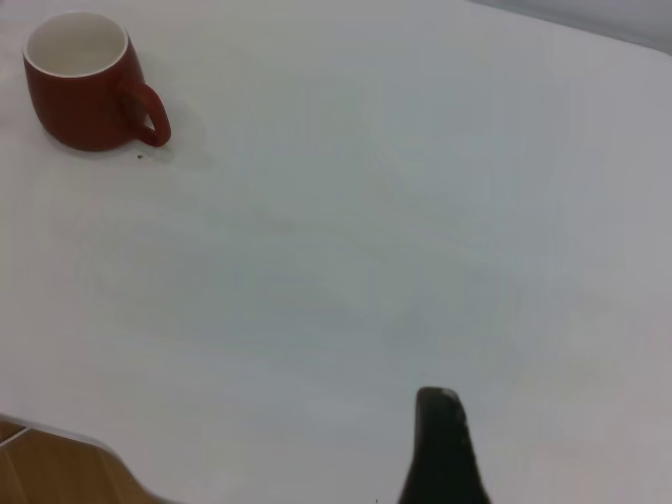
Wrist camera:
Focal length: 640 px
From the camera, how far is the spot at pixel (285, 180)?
572 mm
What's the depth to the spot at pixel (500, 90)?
654 mm
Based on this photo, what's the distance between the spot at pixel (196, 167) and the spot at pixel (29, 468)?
889 mm
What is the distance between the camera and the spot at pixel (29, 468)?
1187 mm
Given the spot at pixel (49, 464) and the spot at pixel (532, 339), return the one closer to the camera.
the spot at pixel (532, 339)
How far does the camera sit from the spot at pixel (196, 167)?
570 mm
